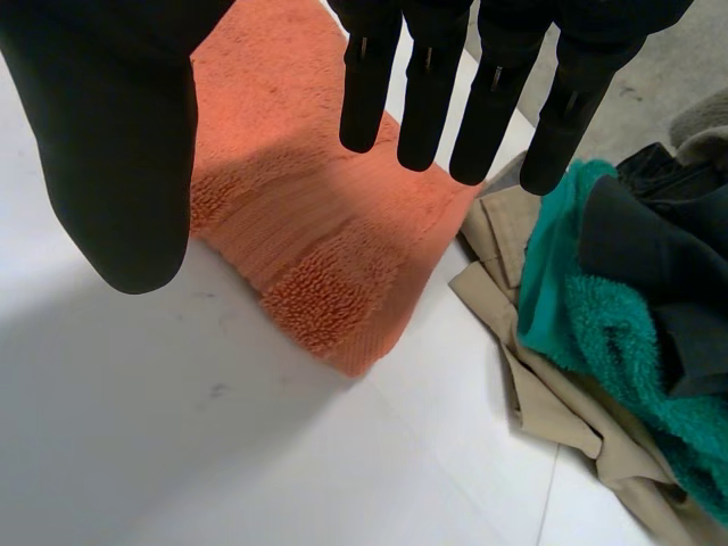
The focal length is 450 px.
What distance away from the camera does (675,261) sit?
185 millimetres

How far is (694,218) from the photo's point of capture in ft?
0.584

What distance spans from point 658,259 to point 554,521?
0.408 ft

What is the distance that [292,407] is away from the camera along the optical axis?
0.152 meters

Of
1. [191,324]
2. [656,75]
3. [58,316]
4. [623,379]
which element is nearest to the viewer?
[58,316]

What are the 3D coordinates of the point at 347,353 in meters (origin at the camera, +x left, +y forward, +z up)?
(0.005, 0.172, -0.032)

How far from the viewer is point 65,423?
0.365ft

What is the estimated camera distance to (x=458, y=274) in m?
0.255

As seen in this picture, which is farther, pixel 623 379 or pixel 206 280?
pixel 623 379

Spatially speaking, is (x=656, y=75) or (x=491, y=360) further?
(x=656, y=75)

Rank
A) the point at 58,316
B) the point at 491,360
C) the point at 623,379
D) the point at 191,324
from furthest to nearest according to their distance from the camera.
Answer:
1. the point at 491,360
2. the point at 623,379
3. the point at 191,324
4. the point at 58,316

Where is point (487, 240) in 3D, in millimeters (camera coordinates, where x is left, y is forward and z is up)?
(-74, 259, 17)

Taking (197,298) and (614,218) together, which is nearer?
(197,298)

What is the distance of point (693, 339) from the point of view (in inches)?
6.94

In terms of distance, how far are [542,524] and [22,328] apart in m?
0.209

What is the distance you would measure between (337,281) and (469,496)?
10.1 cm

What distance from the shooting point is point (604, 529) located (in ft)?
0.715

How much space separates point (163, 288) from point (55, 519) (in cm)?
6.9

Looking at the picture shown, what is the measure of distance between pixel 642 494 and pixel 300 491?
196mm

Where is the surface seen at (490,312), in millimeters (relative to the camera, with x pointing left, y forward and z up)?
(-71, 245, -23)

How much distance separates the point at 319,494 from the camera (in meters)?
0.141

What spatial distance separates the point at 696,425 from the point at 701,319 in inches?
1.89

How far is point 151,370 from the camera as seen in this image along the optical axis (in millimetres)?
131
